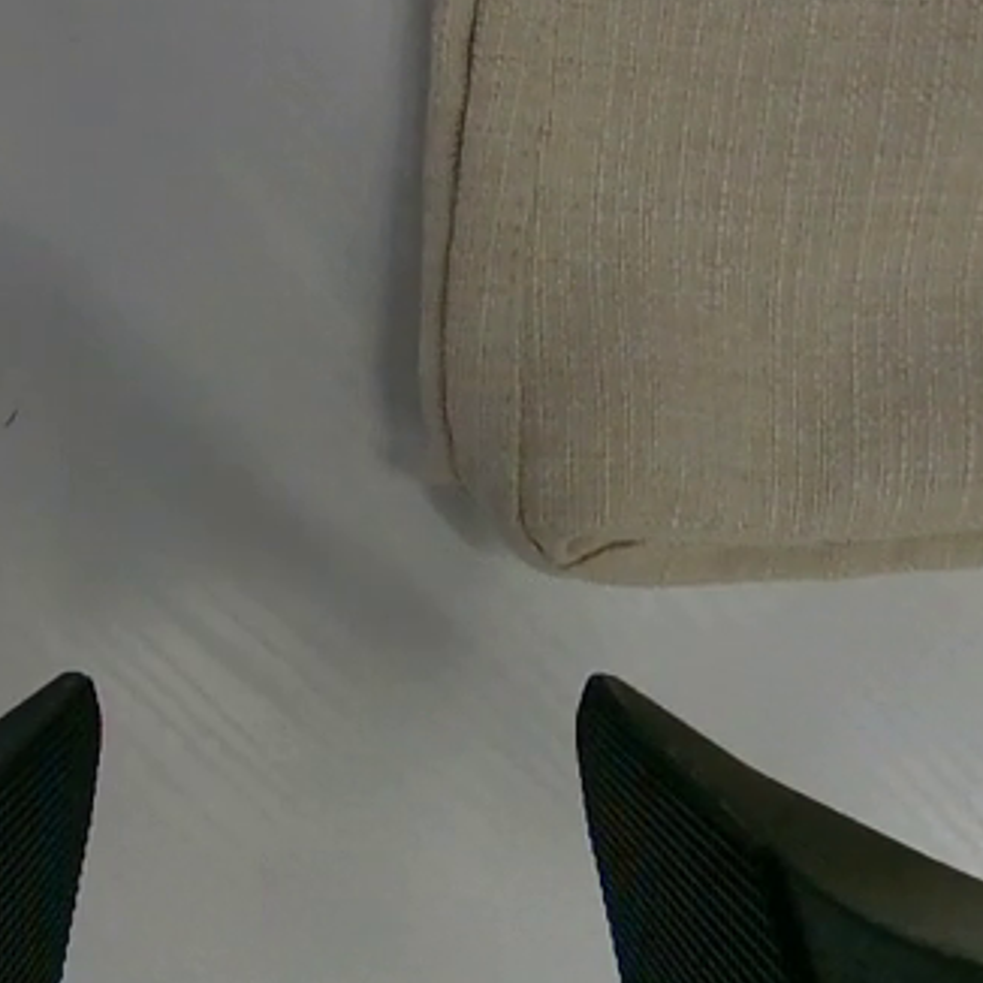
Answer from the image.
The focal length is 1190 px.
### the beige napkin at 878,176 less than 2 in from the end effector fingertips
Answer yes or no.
no

